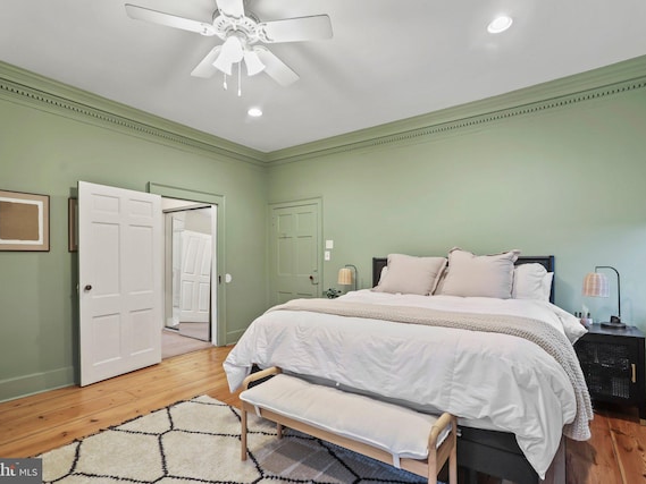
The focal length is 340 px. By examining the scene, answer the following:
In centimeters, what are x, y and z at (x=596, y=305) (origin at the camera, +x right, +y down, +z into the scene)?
(242, 56, 297)

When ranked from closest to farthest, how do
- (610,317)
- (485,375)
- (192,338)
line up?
1. (485,375)
2. (610,317)
3. (192,338)

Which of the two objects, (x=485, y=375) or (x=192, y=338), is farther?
(x=192, y=338)

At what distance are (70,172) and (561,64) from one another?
4523 mm

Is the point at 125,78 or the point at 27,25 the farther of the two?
the point at 125,78

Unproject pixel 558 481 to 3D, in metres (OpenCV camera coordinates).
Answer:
(1.19, 1.22, 1.71)

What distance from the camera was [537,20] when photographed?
7.45 feet

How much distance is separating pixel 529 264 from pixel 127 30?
3691 mm

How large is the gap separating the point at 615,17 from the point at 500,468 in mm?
2880

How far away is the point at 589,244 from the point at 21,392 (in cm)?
518

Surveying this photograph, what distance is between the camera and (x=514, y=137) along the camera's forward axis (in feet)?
11.1

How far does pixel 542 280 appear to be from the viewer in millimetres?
2909

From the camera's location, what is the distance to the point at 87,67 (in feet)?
9.46

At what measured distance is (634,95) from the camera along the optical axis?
2.85 meters

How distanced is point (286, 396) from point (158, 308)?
101 inches

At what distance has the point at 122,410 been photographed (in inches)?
108

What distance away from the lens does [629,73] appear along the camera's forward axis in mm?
2809

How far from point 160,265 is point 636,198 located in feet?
15.5

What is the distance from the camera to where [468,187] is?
3.67 m

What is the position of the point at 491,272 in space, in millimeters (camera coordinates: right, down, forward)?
(1457, 266, 2924)

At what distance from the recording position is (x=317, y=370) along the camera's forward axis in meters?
2.13

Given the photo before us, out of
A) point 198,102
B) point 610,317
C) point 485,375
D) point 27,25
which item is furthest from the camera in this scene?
point 198,102

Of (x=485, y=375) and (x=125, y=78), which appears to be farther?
(x=125, y=78)
